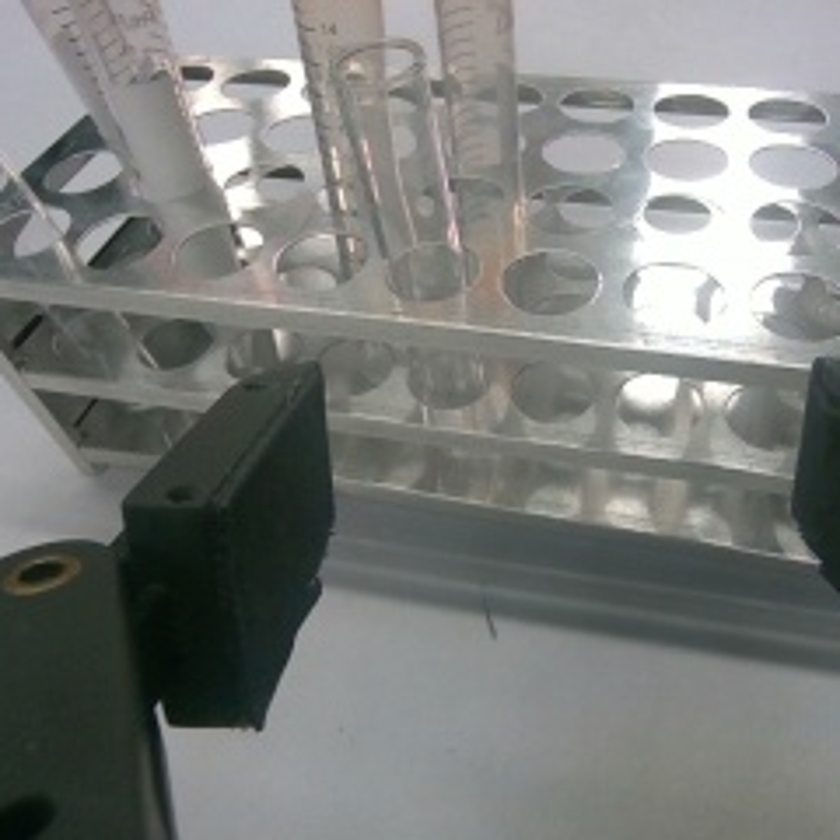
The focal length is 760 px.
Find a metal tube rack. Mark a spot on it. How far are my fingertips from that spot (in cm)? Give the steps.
Where the fingertips would meet: pixel (570, 464), depth ~ 11.2 cm
Metal tube rack: pixel (771, 229), depth ~ 15.8 cm
Ahead = object depth - fingertip depth = 15.8 - 11.2 = 4.6 cm
Right of the fingertips ~ 4.5 cm
Down from the fingertips ~ -4.6 cm
Distance = sqrt(ahead**2 + right**2 + down**2) = sqrt(4.6**2 + 4.5**2 + (-4.6)**2) = 7.9 cm
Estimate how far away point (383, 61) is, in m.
0.14
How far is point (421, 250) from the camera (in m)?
0.15
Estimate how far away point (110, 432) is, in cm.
20.2
